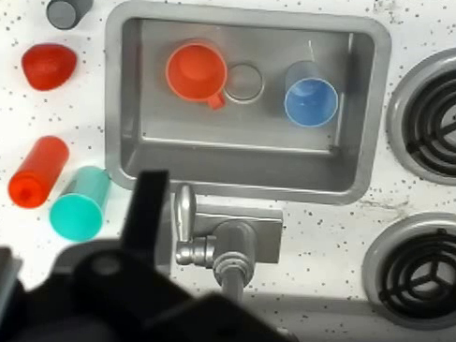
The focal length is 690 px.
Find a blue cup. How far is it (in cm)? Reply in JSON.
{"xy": [310, 100], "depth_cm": 63.5}
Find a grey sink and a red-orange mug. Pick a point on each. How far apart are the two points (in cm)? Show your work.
Grey sink: pixel (372, 103), depth ≈ 62.7 cm
Red-orange mug: pixel (198, 72), depth ≈ 65.7 cm
Offset in the image plane ≈ 16.4 cm
Depth offset = 65.7 − 62.7 = 3.0 cm
Total distance = √(offset in the image plane² + depth offset²) = √(16.4² + 3.0²) = 16.7 cm
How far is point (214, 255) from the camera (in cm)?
61.7
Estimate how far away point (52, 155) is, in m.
0.625
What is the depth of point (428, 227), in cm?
66.4
